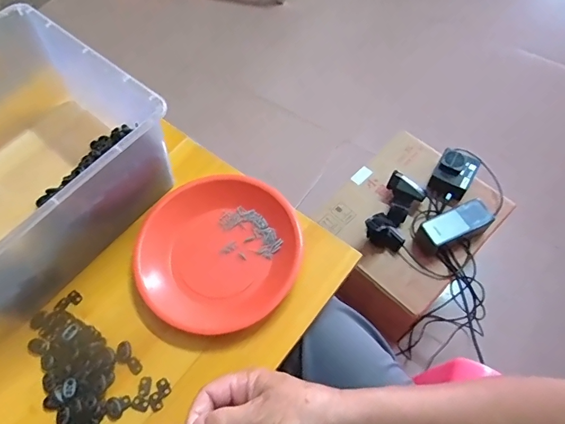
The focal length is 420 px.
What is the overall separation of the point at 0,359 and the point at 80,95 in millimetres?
370

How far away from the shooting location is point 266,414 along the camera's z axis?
33.0cm

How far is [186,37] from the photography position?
1.68 m

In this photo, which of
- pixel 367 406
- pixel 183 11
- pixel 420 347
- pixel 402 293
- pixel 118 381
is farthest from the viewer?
pixel 183 11

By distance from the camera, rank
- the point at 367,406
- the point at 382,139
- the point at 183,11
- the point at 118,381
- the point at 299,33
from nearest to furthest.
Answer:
the point at 367,406, the point at 118,381, the point at 382,139, the point at 299,33, the point at 183,11

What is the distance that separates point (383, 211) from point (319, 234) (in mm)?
341

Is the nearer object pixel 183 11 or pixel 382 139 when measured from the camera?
pixel 382 139

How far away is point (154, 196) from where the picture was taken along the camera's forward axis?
1.795 feet

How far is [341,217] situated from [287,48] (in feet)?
3.00

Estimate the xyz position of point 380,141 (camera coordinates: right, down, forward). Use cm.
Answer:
(28.4, -20.6, 120.8)

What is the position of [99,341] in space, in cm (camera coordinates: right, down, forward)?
(-20.5, 14.4, 46.5)

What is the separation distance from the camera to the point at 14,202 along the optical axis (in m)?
0.56

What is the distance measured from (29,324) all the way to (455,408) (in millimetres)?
462

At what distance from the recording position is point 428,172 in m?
0.88

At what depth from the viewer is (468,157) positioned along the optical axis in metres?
0.81

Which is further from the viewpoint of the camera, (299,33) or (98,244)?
(299,33)

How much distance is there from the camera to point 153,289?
469 millimetres

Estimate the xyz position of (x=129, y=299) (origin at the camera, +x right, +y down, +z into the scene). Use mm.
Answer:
(-181, 104, 493)

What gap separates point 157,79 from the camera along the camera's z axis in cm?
178.8

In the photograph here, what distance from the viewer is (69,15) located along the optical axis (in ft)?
5.57

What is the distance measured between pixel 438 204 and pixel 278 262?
1.440 ft

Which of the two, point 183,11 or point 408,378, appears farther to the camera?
point 183,11

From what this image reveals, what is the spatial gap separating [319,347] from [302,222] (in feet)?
0.49
